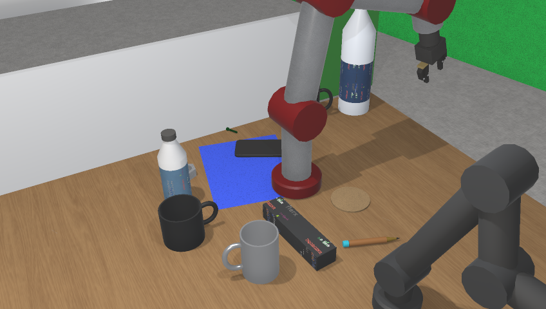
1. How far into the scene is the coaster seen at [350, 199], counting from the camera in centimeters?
114.9
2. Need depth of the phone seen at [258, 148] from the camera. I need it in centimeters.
131.7
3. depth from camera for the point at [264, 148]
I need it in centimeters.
131.7
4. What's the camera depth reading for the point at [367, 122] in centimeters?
142.7
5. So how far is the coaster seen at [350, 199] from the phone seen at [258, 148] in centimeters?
29.3
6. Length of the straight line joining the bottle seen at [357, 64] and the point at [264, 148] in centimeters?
33.5
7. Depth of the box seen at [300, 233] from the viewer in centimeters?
101.4
